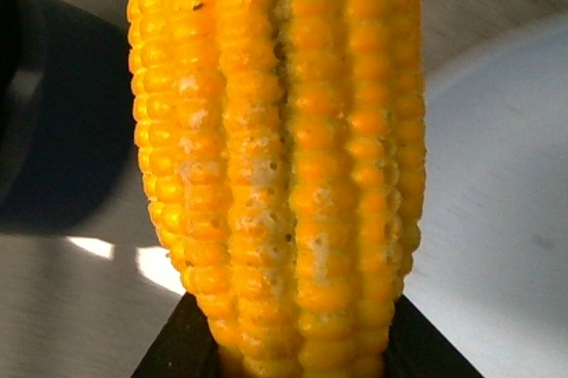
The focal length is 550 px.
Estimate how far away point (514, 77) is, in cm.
19.0
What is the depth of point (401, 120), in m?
0.076
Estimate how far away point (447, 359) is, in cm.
7.1
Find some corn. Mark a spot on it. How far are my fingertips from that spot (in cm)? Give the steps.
Where the fingertips would meet: pixel (270, 272), depth ≈ 10.0 cm
Corn: pixel (274, 7), depth ≈ 7.2 cm
Ahead = object depth - fingertip depth = 7.2 - 10.0 = -2.8 cm
Right of the fingertips ≈ -0.2 cm
Down from the fingertips ≈ -4.1 cm
Distance = sqrt(ahead^2 + right^2 + down^2) = sqrt((-2.8)^2 + (-0.2)^2 + (-4.1)^2) = 5.0 cm
